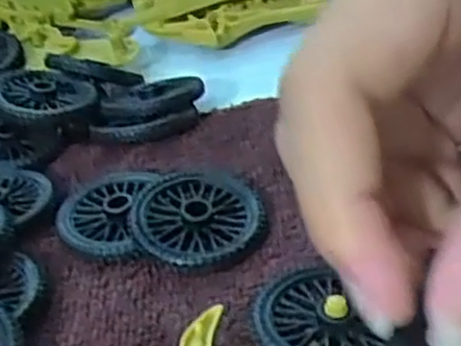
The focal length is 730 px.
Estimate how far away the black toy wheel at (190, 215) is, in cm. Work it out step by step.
Opposite edges: (129, 221), (268, 220)
True size ≈ 4.1 cm
Size in the image = √((268 − 129)² + (221 − 220)²) = 139 px
Distance from the camera = focal length × true size ÷ size in the image = 730 × 4.1 ÷ 139 = 21.5 cm
